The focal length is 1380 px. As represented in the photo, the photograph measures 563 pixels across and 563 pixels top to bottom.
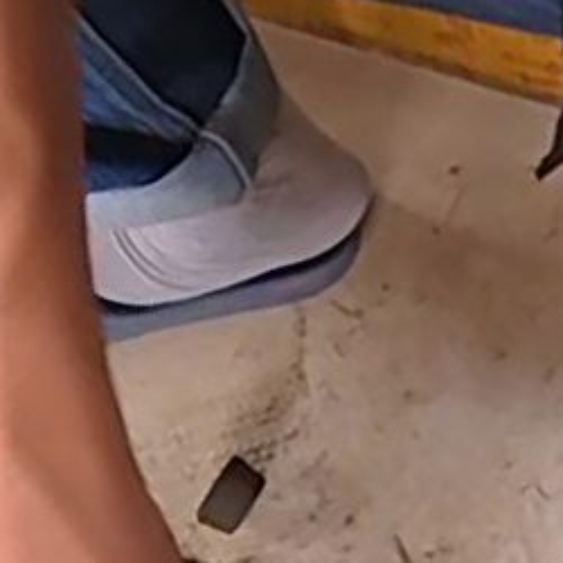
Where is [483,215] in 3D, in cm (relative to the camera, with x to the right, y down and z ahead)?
(10.4, -3.4, 71.9)

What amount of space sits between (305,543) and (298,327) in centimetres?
11.0

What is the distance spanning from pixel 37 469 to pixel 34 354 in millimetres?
25

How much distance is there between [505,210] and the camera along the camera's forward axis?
2.363ft

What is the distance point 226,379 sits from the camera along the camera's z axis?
0.69 metres

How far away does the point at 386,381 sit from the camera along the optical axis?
68.4cm

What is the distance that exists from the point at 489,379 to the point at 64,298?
0.42 m

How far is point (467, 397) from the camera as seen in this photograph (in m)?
0.68

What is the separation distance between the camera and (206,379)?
696mm

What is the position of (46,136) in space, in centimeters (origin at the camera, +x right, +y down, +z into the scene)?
(-5.0, -3.1, 29.6)

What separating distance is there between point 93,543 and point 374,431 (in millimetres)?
380

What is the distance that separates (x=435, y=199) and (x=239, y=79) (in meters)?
0.21

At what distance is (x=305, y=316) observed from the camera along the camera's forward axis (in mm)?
697

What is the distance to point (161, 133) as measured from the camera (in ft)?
1.75

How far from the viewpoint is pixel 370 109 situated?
749 mm

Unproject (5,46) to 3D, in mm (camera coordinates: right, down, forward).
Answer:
(-58, -49, 290)

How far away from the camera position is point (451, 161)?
2.400 ft

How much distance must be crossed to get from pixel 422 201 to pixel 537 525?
0.18 m
